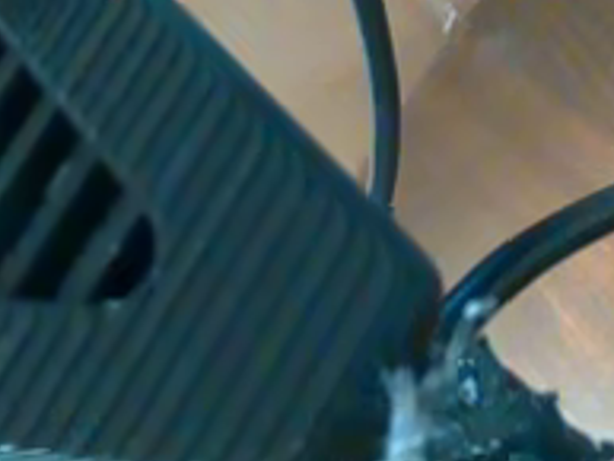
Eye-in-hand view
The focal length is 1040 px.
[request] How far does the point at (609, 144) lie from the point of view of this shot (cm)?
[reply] 64.3 cm.
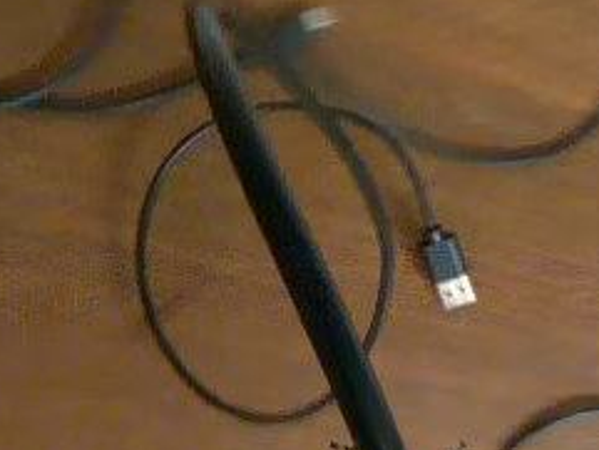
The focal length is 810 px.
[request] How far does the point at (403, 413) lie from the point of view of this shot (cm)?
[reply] 31.3 cm.
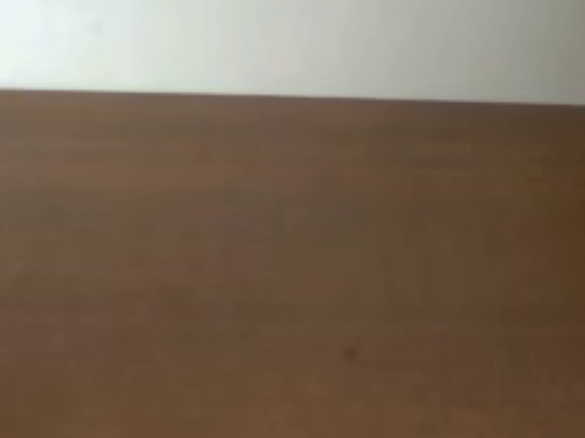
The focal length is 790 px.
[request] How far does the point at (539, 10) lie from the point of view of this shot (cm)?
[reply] 60.6 cm.
